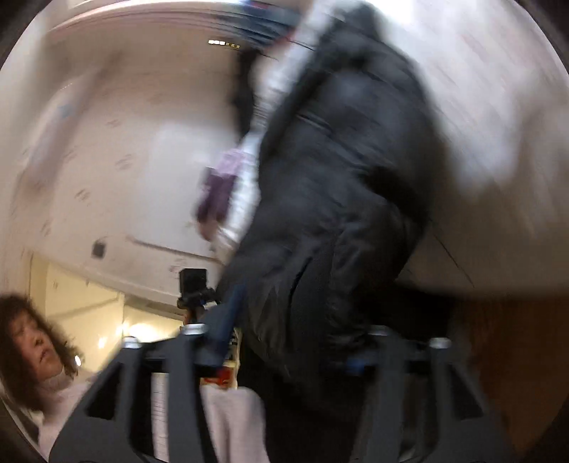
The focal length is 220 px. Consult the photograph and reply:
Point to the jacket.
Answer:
[341,213]

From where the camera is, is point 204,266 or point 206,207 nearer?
point 206,207

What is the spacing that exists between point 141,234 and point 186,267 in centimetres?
33.9

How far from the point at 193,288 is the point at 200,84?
147.3cm

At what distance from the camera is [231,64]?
1194 mm

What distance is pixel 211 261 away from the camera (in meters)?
1.201

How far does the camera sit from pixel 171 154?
3.854 feet

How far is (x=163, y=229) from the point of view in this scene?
112.0 centimetres

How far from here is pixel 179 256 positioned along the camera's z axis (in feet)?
3.749

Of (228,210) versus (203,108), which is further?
(203,108)

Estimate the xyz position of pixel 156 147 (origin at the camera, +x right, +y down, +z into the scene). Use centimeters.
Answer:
(-80.9, -55.4, 114.5)

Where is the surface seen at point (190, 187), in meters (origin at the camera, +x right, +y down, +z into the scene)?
(-0.553, -0.277, 1.196)

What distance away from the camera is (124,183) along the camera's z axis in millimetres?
1059

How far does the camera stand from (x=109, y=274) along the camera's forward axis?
3.230 feet

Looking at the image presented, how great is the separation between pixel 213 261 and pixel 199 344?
119.5cm

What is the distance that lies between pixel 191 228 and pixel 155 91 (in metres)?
1.105

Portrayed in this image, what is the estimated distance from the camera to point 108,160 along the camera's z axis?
1027 mm

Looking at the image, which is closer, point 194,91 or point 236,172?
point 236,172

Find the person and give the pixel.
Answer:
(32, 352)
